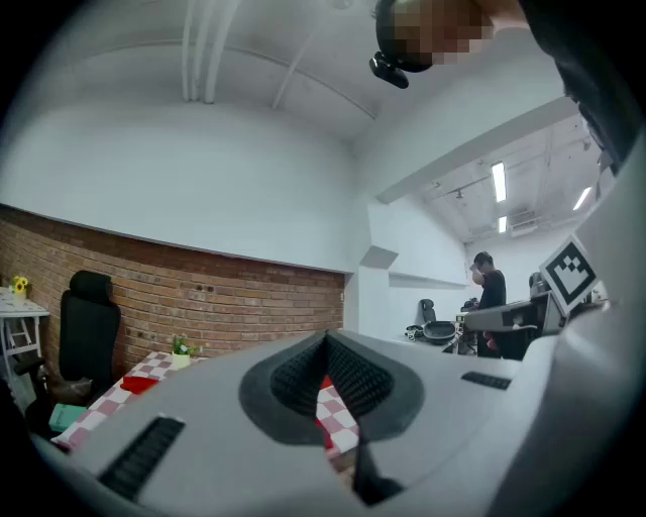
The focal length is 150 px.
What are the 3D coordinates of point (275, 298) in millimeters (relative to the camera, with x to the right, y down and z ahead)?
(-358, 295, 1046)

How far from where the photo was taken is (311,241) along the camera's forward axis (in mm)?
1143

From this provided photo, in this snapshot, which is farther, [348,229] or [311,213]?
[348,229]

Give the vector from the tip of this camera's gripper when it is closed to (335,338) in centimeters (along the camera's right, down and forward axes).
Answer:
(-0.1, 0.1, -1.6)

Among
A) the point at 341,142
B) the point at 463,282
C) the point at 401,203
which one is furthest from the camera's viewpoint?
the point at 463,282

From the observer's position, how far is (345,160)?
1.612 metres

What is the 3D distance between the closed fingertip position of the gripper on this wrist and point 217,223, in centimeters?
99.4

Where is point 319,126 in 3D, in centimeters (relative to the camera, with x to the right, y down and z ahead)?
(-6.4, -159.3, 151.3)

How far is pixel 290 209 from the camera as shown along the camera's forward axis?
1.097 metres

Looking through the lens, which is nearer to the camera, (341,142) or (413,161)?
(413,161)

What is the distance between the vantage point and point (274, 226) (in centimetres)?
100.4

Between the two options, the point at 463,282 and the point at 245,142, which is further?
the point at 463,282

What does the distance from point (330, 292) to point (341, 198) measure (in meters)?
0.897

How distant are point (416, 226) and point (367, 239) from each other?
5.123 ft

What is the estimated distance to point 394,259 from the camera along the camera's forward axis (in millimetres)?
1400

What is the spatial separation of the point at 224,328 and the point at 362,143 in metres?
2.308

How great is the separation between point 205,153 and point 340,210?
1.200m

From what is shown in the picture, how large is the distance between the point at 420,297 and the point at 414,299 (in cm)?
21.4

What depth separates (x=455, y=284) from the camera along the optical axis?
10.211 feet

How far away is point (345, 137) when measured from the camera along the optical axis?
166.0 cm

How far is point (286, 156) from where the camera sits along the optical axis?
1171 mm

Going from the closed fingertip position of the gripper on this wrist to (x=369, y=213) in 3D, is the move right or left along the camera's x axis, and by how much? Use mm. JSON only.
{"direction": "right", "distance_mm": 383}

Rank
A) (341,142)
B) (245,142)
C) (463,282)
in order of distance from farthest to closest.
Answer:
(463,282) > (341,142) > (245,142)

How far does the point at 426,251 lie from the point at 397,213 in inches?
35.72

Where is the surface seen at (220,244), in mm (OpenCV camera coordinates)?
(-616, -75, 797)

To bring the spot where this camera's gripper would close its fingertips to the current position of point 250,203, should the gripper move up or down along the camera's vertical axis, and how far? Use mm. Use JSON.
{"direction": "up", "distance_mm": 420}

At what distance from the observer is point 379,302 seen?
1.316 metres
